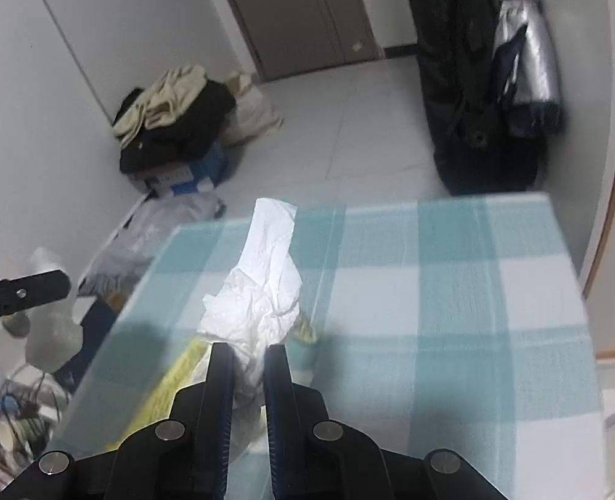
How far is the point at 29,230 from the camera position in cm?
89.6

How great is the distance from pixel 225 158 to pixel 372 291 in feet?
4.47

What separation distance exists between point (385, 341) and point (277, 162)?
1.26m

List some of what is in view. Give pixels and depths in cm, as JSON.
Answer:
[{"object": "tissue", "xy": [262, 286], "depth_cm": 12.9}]

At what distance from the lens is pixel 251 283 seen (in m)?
0.13

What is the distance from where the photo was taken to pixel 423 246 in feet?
1.05

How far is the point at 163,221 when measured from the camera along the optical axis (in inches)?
42.00

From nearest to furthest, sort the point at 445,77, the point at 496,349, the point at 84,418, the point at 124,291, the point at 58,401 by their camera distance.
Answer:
the point at 496,349 → the point at 84,418 → the point at 445,77 → the point at 58,401 → the point at 124,291

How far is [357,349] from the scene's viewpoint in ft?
0.87

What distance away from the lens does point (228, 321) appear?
0.12m

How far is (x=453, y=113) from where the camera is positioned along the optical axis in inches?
17.73

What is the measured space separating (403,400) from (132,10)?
181.3 cm

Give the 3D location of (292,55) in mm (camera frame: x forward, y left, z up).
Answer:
(2306, 61, 1302)

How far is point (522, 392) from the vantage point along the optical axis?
0.20 meters

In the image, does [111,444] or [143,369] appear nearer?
[111,444]

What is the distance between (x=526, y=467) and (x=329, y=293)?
0.21 meters

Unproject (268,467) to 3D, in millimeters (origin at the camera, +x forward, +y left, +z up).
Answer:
(214, 20, -139)

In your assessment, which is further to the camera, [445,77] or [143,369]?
[445,77]
